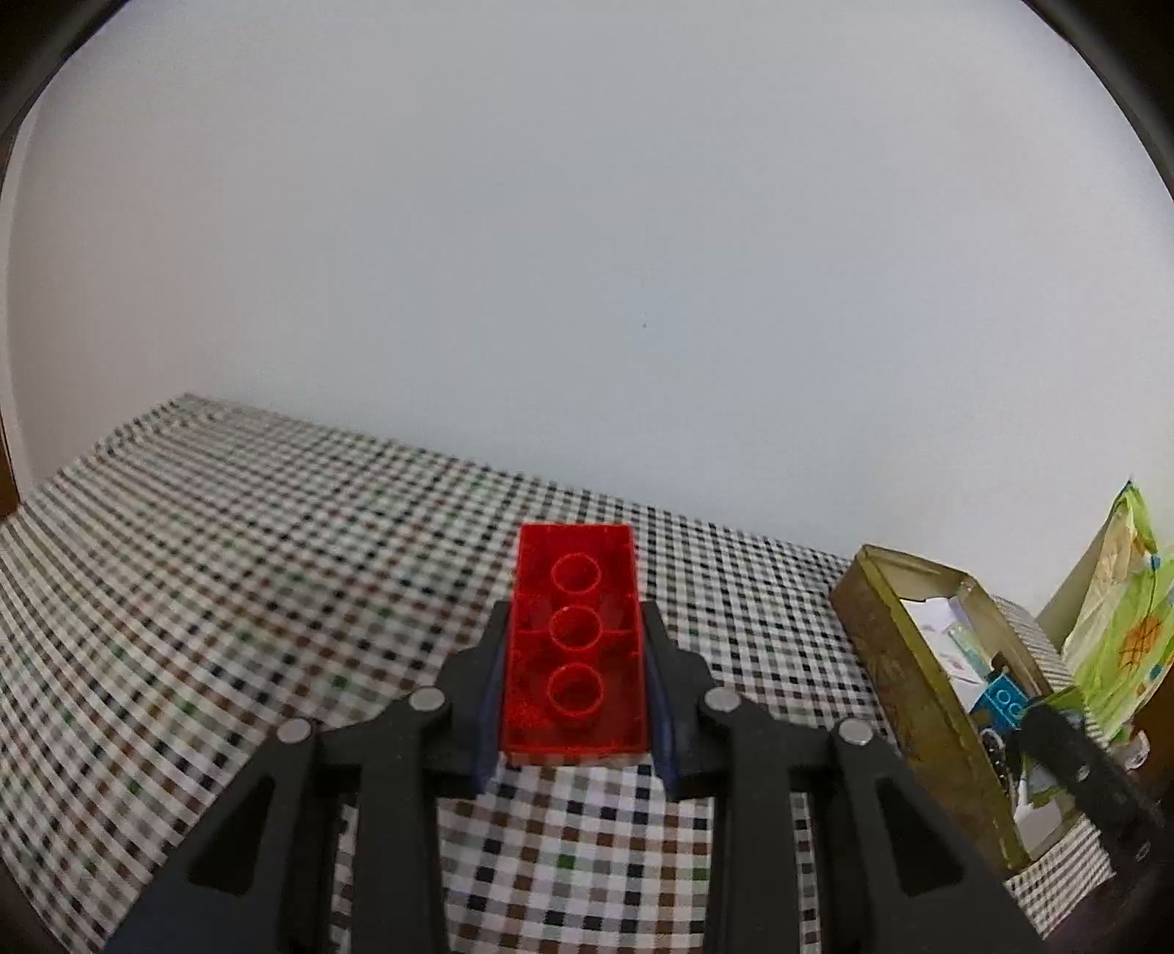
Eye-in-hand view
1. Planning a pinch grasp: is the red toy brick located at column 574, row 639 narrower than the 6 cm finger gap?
Yes.
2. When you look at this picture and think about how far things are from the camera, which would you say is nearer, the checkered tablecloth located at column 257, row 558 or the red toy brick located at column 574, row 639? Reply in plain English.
the red toy brick
